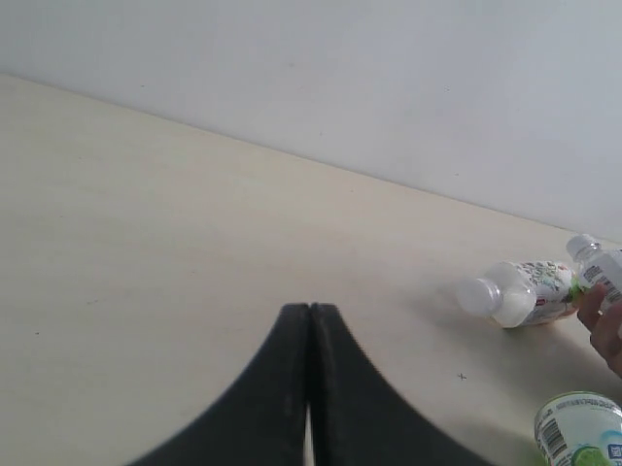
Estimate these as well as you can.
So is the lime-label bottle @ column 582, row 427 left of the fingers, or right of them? right
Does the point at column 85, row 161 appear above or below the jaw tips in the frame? above
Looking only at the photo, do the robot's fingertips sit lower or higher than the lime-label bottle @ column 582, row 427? higher
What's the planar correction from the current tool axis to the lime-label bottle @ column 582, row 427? right: 199 millimeters, then down: 201 millimeters
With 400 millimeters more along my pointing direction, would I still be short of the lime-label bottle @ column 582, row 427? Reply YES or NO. NO
